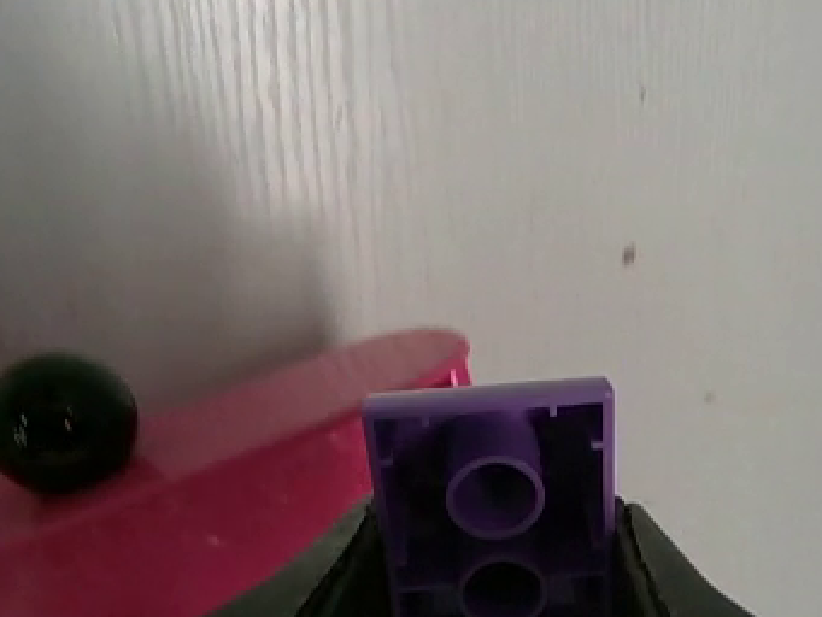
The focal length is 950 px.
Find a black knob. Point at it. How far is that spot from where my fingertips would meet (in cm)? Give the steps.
Where the fingertips would meet: at (505, 517), depth ~ 14.9 cm
Black knob: at (59, 415), depth ~ 19.3 cm
Forward = object depth - fingertip depth = 19.3 - 14.9 = 4.4 cm
Right of the fingertips ~ -9.4 cm
Down from the fingertips ~ -1.6 cm
Straight-line distance = sqrt(forward**2 + right**2 + down**2) = sqrt(4.4**2 + (-9.4)**2 + (-1.6)**2) = 10.5 cm
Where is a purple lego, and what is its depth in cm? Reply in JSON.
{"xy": [492, 476], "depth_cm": 13.4}
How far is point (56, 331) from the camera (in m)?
0.27
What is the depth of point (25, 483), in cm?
19.4
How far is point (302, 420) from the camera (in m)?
0.20
